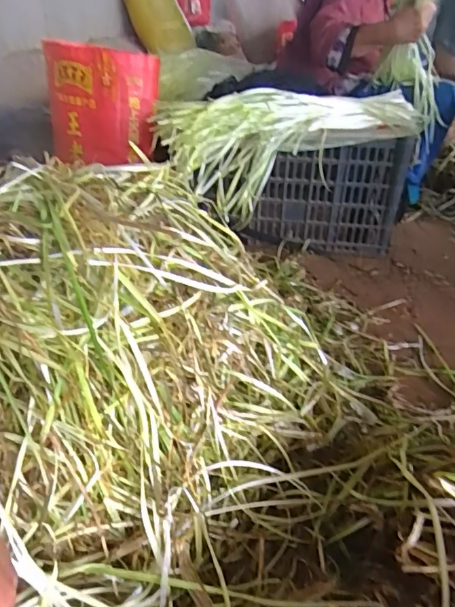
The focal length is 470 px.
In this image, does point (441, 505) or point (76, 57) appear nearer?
point (441, 505)

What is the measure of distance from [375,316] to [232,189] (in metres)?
0.425

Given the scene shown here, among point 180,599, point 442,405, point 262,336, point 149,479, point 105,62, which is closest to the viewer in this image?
point 180,599

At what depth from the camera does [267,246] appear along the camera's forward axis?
48.19 inches

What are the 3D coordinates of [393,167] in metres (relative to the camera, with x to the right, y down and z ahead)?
(0.386, -0.311, 1.108)

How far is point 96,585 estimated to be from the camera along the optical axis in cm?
46.5

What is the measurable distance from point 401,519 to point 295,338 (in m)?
0.265

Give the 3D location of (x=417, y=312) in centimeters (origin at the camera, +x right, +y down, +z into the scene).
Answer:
(41.6, 2.2, 101.1)

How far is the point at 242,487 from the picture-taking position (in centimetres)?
52.6

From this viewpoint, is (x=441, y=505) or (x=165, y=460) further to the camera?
(x=165, y=460)

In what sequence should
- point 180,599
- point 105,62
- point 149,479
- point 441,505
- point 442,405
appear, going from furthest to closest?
1. point 105,62
2. point 442,405
3. point 149,479
4. point 180,599
5. point 441,505

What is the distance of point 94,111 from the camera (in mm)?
1234

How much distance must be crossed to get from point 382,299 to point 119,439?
2.417 ft

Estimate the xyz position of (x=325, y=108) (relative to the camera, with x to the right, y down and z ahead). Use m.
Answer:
(0.233, -0.453, 1.142)

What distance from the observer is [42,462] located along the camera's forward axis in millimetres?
492

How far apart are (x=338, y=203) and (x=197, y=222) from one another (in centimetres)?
61.2

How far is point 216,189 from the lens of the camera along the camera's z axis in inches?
43.04

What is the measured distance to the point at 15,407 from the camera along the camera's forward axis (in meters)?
0.496

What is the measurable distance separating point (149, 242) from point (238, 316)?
142 mm

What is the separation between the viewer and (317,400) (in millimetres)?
642

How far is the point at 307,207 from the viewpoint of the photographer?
1179 mm

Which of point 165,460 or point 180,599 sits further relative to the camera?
point 165,460

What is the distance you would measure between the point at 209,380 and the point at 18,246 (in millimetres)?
253
